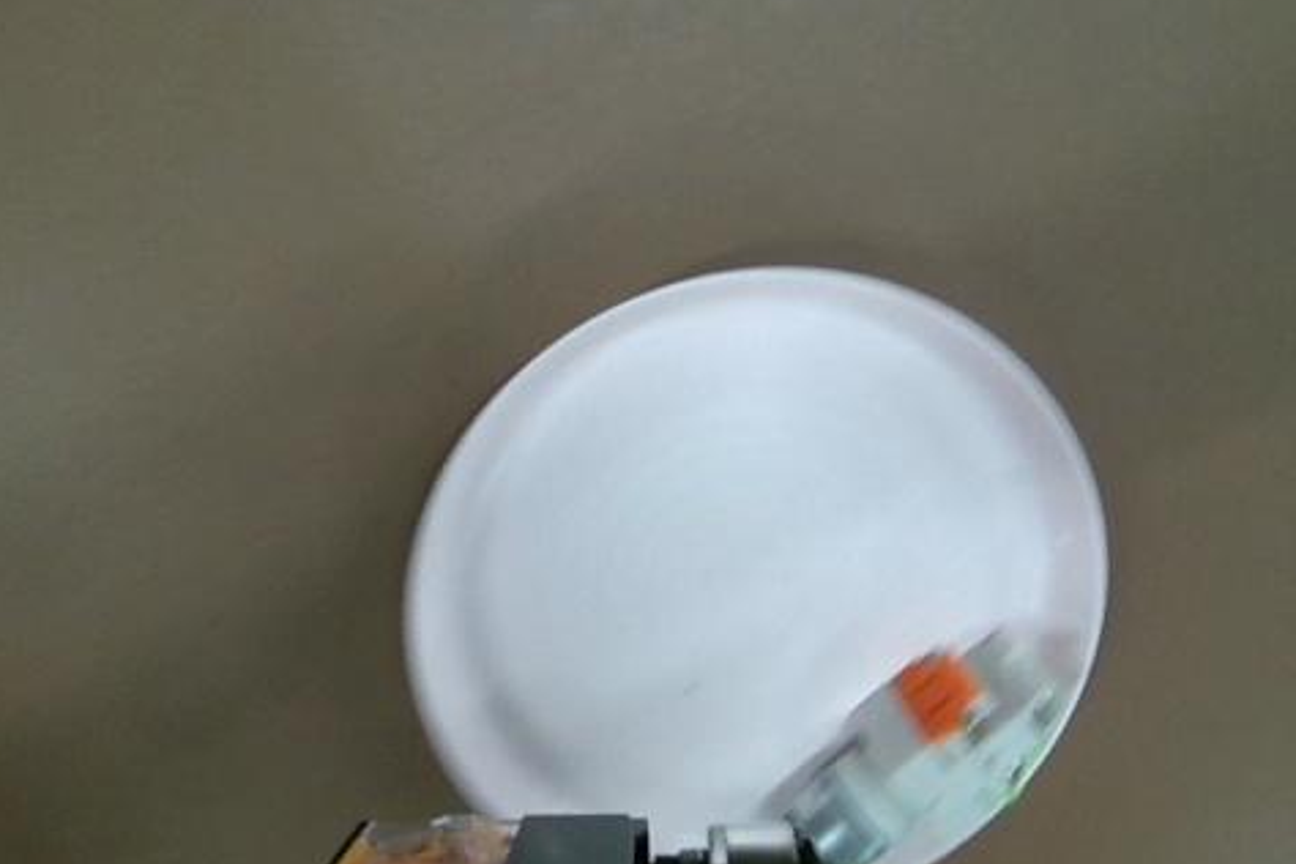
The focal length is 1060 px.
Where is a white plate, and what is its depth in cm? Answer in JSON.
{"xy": [764, 485], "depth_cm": 28.6}
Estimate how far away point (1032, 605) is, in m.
0.30
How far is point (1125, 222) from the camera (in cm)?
27.1
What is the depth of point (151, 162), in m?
0.25
